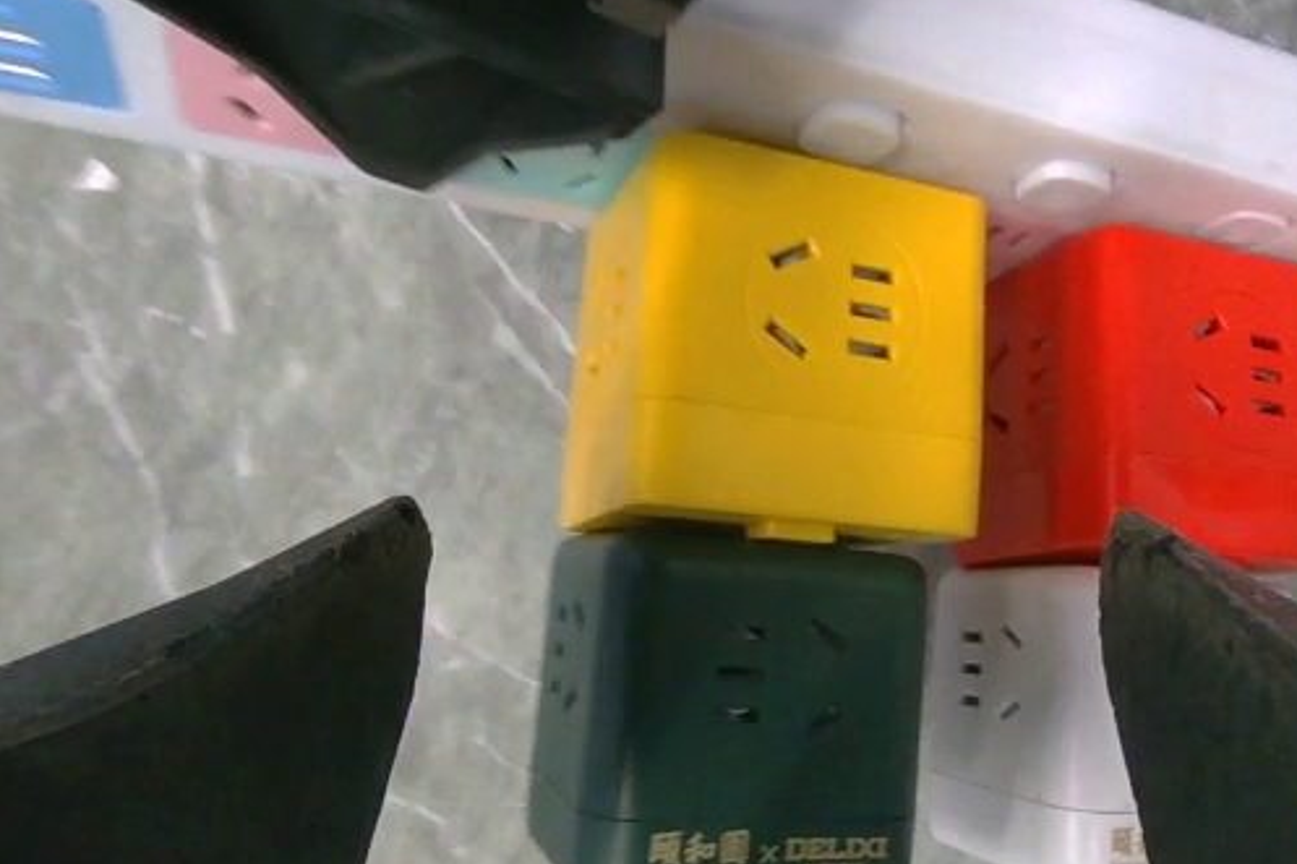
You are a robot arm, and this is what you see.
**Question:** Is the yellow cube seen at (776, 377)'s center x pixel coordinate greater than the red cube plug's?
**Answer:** no

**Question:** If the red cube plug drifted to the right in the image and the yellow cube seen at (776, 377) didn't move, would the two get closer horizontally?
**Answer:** no

